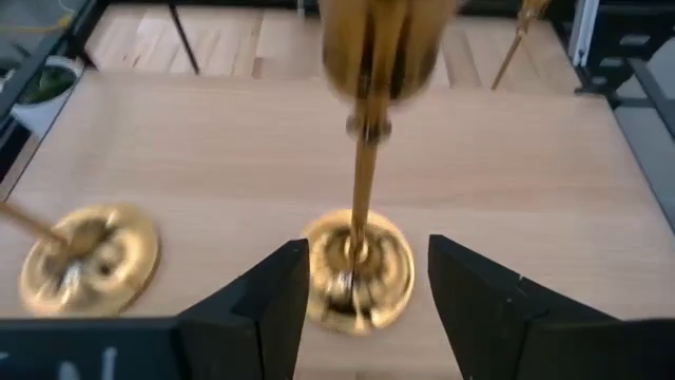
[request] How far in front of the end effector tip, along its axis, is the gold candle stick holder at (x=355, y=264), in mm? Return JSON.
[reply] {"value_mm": 49}
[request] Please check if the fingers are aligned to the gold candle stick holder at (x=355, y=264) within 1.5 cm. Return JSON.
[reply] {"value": false}
